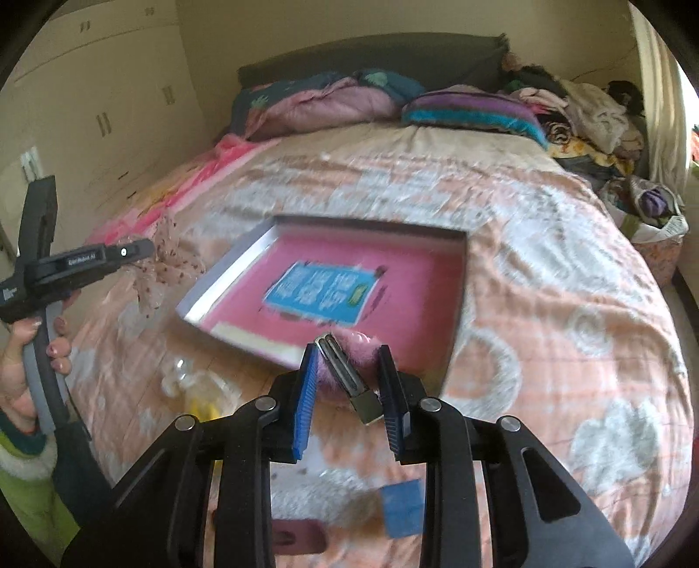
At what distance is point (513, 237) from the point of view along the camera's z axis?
0.337 meters

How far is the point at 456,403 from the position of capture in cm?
19.2

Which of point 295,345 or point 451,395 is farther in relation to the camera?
point 295,345

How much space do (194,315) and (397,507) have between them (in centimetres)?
30.4

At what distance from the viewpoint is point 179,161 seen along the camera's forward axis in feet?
6.820

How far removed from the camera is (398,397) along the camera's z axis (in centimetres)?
8.0

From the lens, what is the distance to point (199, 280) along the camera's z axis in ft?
1.010

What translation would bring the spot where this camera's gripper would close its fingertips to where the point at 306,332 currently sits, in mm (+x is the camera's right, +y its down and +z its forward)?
(-43, 11, 143)

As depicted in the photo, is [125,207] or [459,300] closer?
[459,300]

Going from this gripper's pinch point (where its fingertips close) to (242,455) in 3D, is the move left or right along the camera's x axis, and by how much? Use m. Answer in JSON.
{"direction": "left", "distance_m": 0.026}

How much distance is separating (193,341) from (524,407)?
0.356 meters

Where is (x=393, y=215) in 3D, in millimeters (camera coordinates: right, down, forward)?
(75, -117, 423)

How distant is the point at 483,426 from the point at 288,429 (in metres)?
0.058

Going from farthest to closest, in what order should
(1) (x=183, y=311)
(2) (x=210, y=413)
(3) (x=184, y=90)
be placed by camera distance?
(3) (x=184, y=90), (1) (x=183, y=311), (2) (x=210, y=413)

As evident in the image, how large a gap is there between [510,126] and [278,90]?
1.098 m

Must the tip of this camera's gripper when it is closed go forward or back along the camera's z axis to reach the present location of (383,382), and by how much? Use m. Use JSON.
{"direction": "back", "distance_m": 0.033}

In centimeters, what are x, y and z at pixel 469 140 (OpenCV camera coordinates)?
(42.4, -51.0, 76.1)

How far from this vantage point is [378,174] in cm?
55.9

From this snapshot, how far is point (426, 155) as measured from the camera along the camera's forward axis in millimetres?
636

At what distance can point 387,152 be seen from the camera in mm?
711

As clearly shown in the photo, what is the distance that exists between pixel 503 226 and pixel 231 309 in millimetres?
409

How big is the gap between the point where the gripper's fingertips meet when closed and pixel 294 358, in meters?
0.134

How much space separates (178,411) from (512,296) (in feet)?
1.250

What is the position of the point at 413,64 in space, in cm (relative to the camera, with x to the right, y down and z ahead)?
(45.5, -153.1, 133.1)

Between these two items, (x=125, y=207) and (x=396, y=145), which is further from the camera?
(x=125, y=207)

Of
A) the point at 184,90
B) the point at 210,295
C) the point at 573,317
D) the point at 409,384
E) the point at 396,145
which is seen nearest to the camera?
the point at 409,384

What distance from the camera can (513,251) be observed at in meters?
0.312
